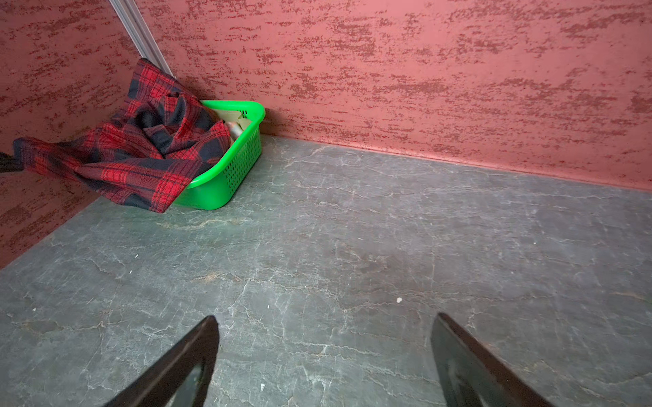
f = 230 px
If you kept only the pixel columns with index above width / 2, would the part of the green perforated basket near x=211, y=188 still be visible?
no
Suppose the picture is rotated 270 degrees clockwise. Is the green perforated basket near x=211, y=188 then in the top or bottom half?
bottom
